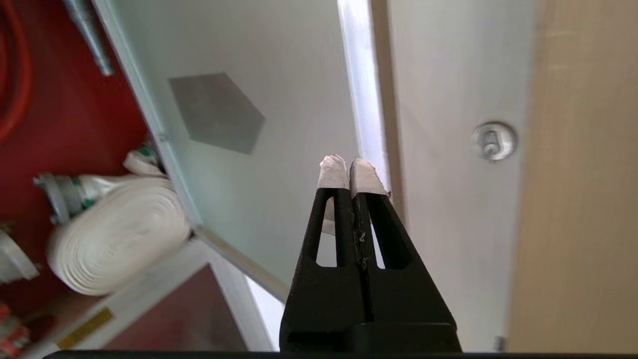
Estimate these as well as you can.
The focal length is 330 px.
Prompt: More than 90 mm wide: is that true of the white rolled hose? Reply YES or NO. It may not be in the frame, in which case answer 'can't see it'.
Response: YES

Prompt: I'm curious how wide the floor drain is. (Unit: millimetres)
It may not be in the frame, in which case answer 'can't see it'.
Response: can't see it

